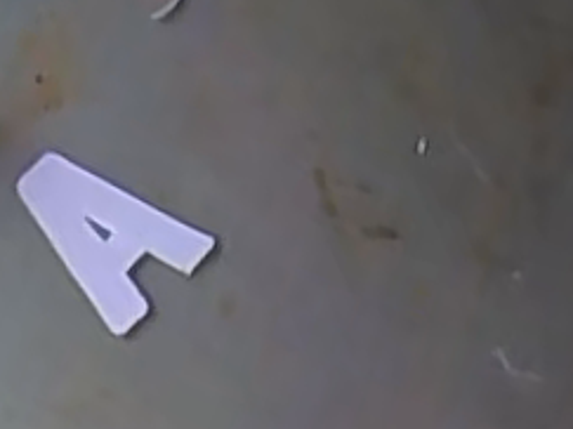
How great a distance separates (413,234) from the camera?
623mm

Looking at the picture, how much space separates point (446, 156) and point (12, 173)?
0.638 feet

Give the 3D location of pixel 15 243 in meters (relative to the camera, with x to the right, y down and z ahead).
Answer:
(-0.119, 0.013, 0.610)

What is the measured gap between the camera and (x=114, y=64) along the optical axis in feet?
2.107

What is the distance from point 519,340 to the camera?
61.0cm

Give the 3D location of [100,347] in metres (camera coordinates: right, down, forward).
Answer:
(-0.079, 0.057, 0.596)

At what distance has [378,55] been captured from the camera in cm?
64.5

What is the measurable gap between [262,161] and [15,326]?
0.132m

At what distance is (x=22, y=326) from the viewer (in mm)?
598

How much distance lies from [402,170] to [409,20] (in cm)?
7.3

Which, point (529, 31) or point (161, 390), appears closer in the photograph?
point (161, 390)

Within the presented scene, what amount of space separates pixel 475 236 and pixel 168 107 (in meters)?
0.148

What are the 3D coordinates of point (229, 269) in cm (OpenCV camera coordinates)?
(-2.5, 2.4, 61.2)

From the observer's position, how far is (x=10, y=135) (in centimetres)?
62.7

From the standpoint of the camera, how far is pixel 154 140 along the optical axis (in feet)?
2.059

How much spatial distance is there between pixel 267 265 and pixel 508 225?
0.108 meters

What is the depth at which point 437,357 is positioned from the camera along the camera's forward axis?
23.85 inches

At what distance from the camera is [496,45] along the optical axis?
2.135 feet

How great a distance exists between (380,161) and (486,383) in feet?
0.354
